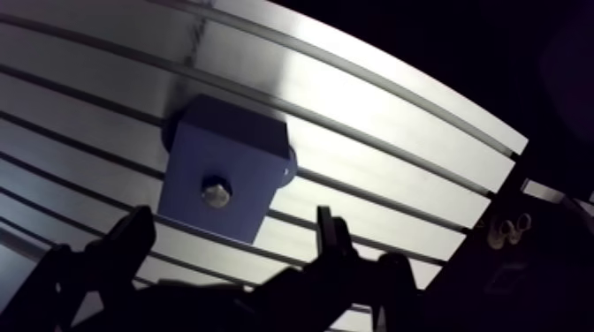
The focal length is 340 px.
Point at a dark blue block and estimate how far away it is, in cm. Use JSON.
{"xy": [230, 147], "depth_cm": 20.7}
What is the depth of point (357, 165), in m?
0.296
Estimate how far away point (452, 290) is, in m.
1.795
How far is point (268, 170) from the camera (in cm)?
21.6
